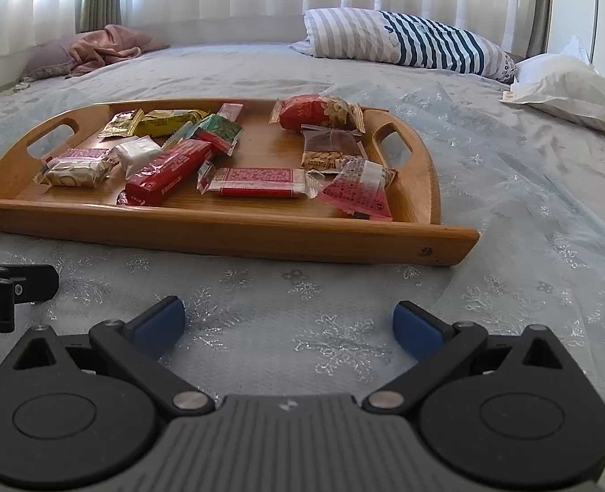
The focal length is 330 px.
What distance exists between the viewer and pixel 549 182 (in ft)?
0.956

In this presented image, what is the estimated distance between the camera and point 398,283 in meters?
0.170

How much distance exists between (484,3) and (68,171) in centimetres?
188.4

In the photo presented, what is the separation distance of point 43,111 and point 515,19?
198.6 centimetres

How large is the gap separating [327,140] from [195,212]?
0.475ft

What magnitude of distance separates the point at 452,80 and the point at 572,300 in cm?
96.7

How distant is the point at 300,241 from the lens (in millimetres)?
170

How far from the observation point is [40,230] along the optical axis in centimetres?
17.0

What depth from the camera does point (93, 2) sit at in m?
1.048

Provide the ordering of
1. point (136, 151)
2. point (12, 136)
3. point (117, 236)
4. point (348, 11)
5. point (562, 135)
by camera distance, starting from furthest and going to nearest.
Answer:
point (348, 11), point (562, 135), point (12, 136), point (136, 151), point (117, 236)

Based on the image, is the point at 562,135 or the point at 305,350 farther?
the point at 562,135

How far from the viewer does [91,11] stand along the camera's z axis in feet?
3.513

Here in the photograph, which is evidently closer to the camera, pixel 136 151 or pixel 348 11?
pixel 136 151

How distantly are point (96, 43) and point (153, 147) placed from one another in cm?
118.2

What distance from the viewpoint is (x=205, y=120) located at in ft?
0.852

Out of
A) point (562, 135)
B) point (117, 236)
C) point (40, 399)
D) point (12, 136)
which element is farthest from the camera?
point (562, 135)

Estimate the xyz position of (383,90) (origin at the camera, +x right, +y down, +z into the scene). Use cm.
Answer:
(11.4, -21.5, 42.3)

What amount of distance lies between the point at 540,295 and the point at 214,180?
0.221 m

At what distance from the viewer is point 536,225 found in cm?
22.0

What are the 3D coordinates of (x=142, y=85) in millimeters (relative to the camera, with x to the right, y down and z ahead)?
(-320, -318, 561)

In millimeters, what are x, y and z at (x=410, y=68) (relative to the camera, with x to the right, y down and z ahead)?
(378, -605, 998)

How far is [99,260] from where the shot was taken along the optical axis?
6.47 inches

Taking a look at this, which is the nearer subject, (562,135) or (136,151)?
(136,151)
